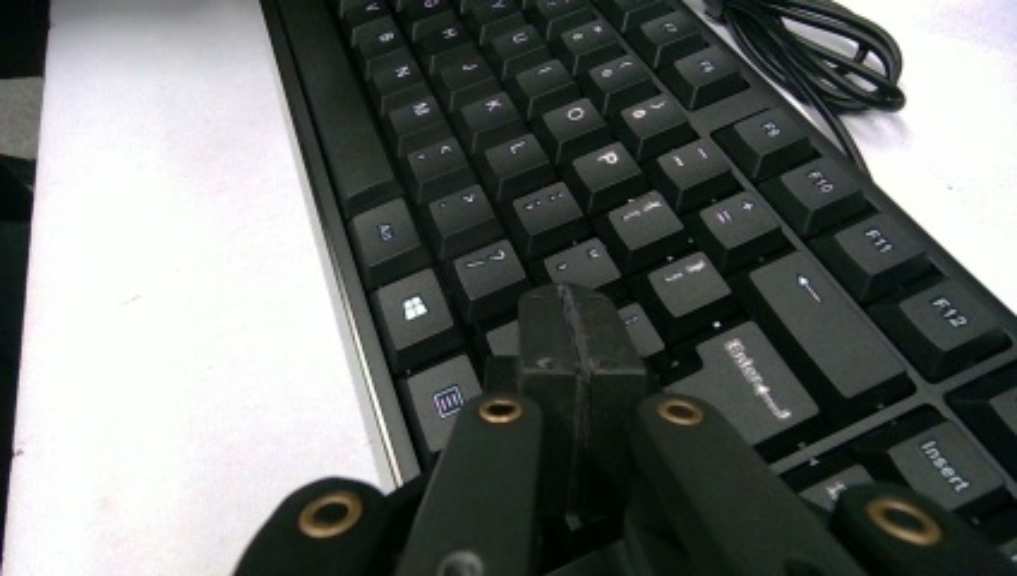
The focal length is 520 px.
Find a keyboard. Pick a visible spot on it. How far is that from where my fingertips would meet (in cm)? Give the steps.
Where the fingertips would meet: at (549, 318), depth ≈ 11.2 cm
Keyboard: at (548, 140), depth ≈ 14.3 cm
Forward = object depth - fingertip depth = 14.3 - 11.2 = 3.1 cm
Right of the fingertips ≈ 0.2 cm
Down from the fingertips ≈ -4.7 cm
Straight-line distance = √(forward² + right² + down²) = √(3.1² + 0.2² + (-4.7)²) = 5.6 cm
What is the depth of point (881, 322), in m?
0.107
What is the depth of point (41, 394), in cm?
13.8
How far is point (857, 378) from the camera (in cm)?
9.9
